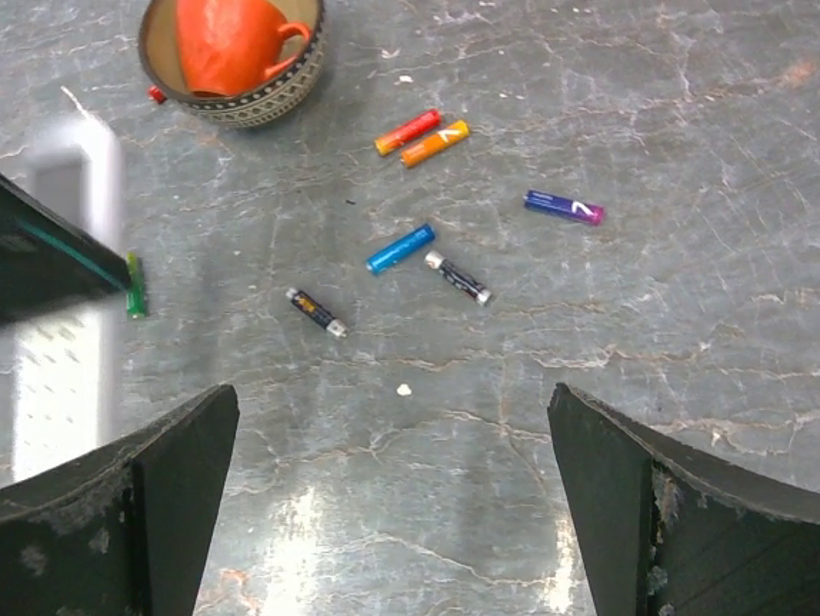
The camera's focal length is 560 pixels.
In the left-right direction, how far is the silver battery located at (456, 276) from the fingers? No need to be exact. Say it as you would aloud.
Right: four centimetres.
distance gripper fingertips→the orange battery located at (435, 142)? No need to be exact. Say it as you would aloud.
Twenty-three centimetres.
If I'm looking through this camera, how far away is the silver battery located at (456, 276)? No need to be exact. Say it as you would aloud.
Thirty-one centimetres.
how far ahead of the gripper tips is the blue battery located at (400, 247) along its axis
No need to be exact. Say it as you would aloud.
Sixteen centimetres.
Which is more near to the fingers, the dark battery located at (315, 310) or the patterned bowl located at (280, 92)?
The dark battery.
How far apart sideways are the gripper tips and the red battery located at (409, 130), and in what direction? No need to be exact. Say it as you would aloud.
Right: one centimetre.
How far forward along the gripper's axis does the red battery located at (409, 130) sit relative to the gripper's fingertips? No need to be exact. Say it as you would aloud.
Twenty-three centimetres.
